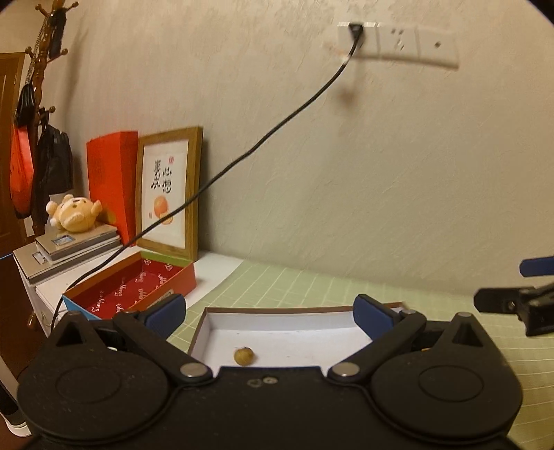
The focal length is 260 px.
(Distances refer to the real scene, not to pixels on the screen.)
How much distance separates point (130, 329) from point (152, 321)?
27 mm

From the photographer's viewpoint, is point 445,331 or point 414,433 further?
point 445,331

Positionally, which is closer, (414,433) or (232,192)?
(414,433)

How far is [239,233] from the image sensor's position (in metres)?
0.68

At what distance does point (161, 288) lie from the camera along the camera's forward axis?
427 mm

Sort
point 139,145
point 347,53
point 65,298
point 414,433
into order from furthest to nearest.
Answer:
point 139,145
point 347,53
point 65,298
point 414,433

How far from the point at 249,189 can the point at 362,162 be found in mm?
278

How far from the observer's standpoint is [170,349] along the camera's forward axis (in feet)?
0.23

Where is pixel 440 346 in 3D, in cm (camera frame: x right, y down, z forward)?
(5.3, 3.5, 6.3)

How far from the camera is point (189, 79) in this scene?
1.959ft

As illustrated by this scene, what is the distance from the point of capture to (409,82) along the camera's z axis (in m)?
0.40

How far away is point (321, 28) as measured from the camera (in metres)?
0.43

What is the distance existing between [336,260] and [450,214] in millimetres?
285

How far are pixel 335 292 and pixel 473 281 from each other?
341 mm

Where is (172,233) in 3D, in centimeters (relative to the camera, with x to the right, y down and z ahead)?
(-27.3, -0.2, 67.1)

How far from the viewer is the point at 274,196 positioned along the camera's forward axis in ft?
1.98

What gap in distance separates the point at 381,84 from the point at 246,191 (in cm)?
40.5

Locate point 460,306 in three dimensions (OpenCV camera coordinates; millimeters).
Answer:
(390, 149, 415)

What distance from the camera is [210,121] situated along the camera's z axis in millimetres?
611

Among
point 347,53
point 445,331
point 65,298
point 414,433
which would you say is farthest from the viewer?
point 347,53

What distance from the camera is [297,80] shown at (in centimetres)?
49.3

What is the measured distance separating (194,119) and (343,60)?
420 mm

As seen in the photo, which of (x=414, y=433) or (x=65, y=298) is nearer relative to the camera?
(x=414, y=433)
